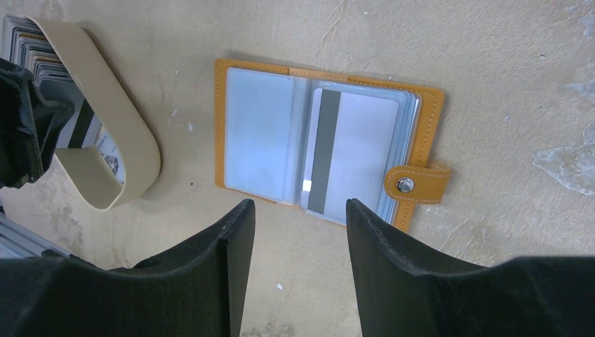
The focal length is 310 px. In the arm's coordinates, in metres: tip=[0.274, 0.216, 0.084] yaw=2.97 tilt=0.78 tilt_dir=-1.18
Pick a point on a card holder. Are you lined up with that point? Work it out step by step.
Card holder: at (318, 130)
Spot straight below the gripper: (343, 176)
Error right in the image ≈ -0.017 m
Error up in the image ≈ 0.028 m
Image right, in the arm's axes = (cos(yaw), sin(yaw)) = (cos(2.97), sin(2.97)) = (-0.985, 0.171)
Image up, in the arm's axes = (-sin(yaw), cos(yaw)) = (-0.171, -0.985)
Move = error right × image right + error up × image up = -0.017 × (-0.985, 0.171) + 0.028 × (-0.171, -0.985) = (0.012, -0.030) m
Goal = tip + move = (0.274, 0.216) + (0.012, -0.030) = (0.286, 0.186) m
Distance to move = √(0.012² + (-0.030)²) = 0.032 m
Lined up (within 0.02 m)? 0.032 ≥ 0.02, so no
